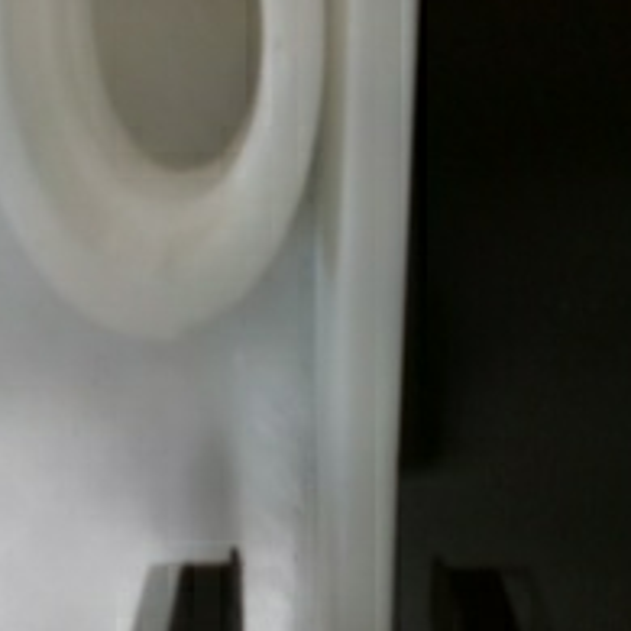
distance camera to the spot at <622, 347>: 10.1 cm
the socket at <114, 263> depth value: 7.1 cm
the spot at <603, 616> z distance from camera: 11.3 cm
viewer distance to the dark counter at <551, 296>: 9.7 cm
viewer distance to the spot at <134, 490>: 8.3 cm
